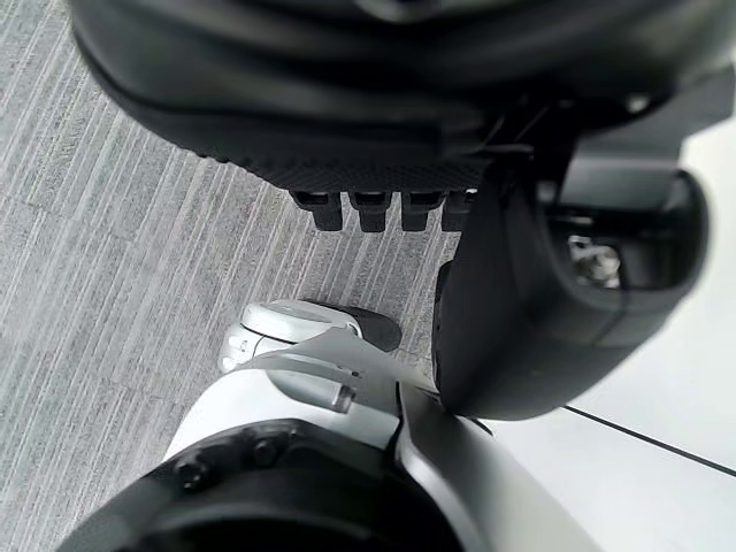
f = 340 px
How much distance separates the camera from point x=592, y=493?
Approximately 30.3 centimeters
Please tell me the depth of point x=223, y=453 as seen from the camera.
Approximately 7.0 centimeters
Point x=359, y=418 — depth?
Approximately 8.3 centimeters
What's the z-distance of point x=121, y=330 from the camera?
Approximately 57.8 centimeters
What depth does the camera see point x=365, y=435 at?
Approximately 8.0 centimeters
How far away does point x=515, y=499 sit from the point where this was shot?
Approximately 7.2 centimeters
